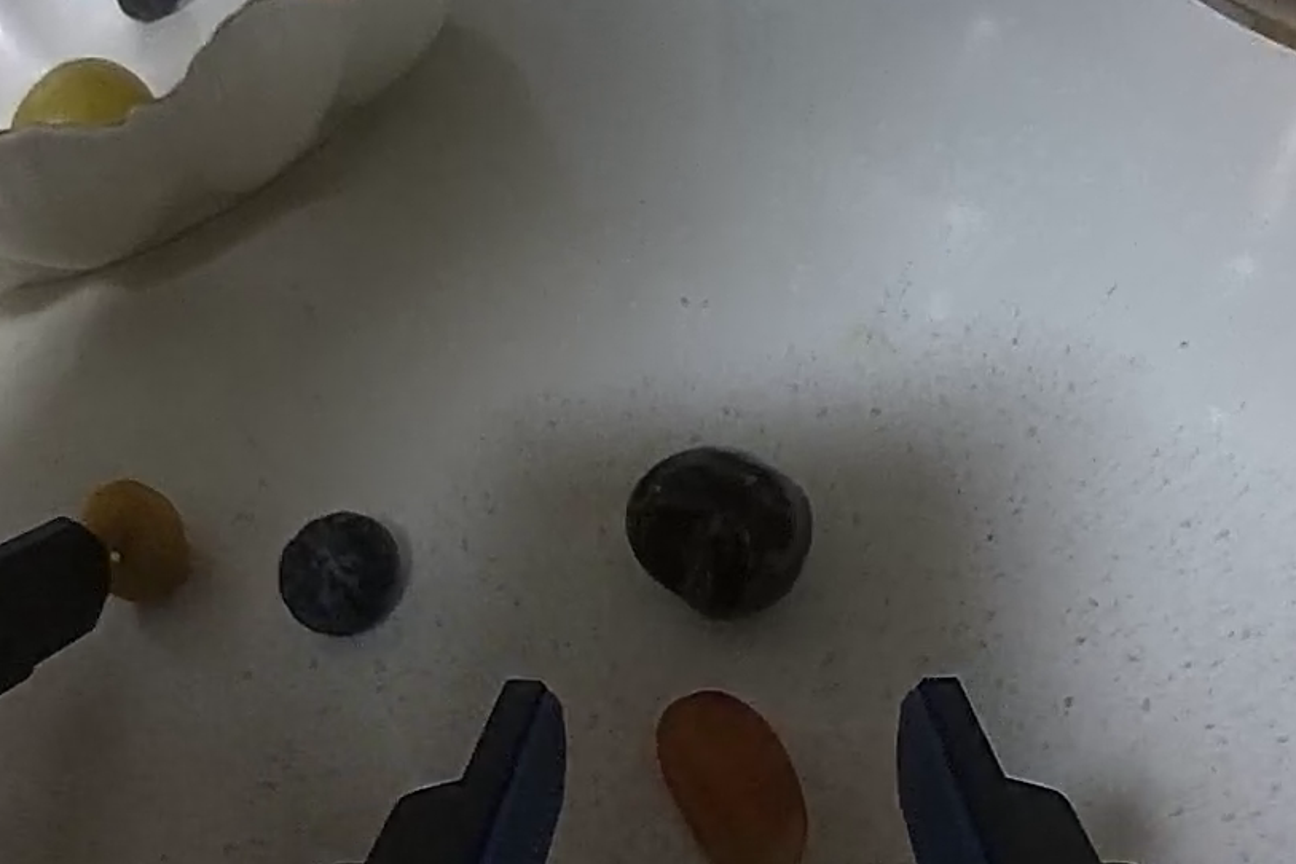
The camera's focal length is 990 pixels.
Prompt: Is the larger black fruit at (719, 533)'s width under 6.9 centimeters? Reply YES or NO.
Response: YES

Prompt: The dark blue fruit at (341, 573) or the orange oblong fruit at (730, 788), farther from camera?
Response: The dark blue fruit

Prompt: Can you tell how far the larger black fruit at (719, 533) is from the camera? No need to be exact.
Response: 15 centimeters

